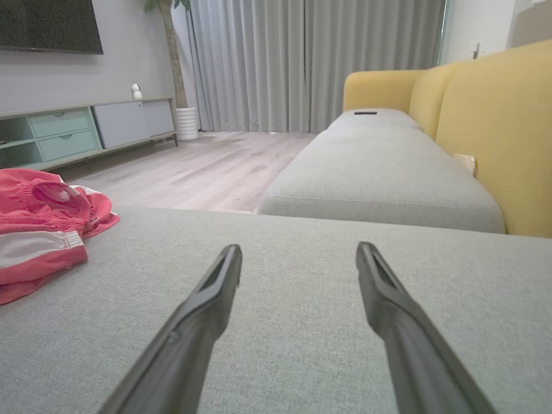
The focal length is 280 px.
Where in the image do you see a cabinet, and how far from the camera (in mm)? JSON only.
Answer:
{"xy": [41, 138], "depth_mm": 1912}

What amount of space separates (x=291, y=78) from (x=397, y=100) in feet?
5.099

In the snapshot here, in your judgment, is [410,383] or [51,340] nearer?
[410,383]

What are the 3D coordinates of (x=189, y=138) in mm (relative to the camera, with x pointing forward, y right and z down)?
(3552, -1033, -817)

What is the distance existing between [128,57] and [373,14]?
8.552 ft

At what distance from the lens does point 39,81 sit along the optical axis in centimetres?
219.0

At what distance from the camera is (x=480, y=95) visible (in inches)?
34.51

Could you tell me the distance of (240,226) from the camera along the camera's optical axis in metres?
0.429

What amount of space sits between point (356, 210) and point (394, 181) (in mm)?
130

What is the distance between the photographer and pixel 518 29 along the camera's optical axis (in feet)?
4.313

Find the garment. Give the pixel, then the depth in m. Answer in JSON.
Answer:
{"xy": [7, 230], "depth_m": 0.300}

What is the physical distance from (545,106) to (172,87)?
3751 millimetres

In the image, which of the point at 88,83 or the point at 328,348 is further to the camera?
the point at 88,83

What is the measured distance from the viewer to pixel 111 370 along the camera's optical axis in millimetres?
212

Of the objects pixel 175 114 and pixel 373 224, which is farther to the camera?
pixel 175 114

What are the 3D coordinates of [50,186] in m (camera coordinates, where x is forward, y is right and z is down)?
(0.418, -0.318, -0.029)

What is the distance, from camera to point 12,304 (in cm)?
29.3

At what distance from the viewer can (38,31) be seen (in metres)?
2.090

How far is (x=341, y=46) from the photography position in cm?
338.3
